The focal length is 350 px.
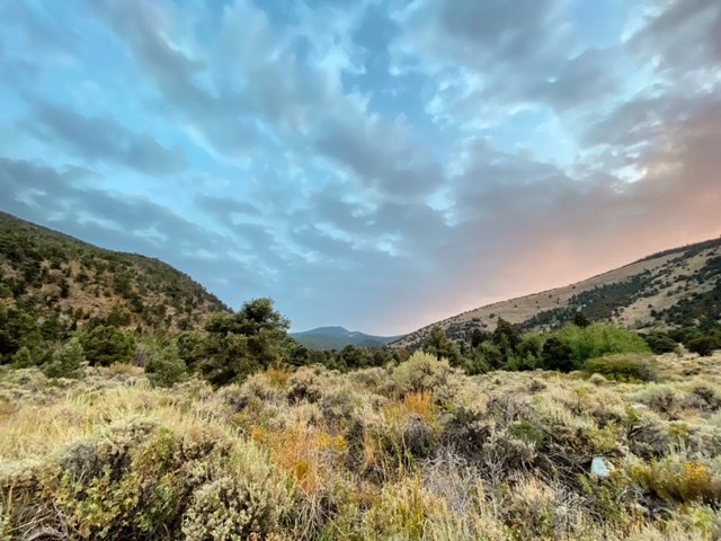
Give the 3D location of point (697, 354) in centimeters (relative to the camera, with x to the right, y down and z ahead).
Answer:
(3216, 800, 3300)

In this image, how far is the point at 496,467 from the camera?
4434 mm

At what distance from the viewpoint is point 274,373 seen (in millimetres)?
11359

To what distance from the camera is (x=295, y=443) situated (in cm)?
473

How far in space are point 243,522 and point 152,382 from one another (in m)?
16.6

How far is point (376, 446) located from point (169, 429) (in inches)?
122

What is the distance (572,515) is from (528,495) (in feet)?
1.19

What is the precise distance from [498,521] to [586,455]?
8.15ft

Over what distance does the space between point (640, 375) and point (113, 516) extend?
98.0 ft

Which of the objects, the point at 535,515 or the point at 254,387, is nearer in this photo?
the point at 535,515

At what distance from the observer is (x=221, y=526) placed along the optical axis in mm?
2686

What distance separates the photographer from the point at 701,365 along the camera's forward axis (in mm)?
23781

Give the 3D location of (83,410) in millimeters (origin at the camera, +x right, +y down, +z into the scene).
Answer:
(-4076, 2067, 5102)

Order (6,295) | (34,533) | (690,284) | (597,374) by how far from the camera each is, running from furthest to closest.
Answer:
(690,284) → (6,295) → (597,374) → (34,533)

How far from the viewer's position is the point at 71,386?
14.7 metres

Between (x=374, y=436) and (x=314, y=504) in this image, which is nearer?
(x=314, y=504)

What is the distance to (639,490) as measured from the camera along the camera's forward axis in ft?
12.3

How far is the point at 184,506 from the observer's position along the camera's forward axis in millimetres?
3068

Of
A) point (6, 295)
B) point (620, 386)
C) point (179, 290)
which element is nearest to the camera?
point (620, 386)

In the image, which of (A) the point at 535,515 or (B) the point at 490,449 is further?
(B) the point at 490,449

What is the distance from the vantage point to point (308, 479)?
3.72m

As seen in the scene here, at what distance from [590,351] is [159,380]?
41.9 metres

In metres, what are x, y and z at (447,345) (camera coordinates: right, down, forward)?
(9.63, 8.26, 38.19)
